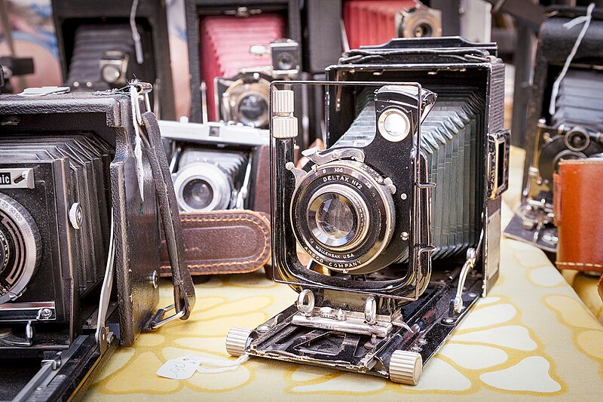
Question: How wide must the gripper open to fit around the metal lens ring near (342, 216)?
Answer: 0.057 meters

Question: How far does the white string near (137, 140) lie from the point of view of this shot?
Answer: 0.591 meters

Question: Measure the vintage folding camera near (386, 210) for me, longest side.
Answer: 0.179 meters

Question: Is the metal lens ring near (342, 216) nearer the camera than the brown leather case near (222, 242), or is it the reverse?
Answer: the metal lens ring

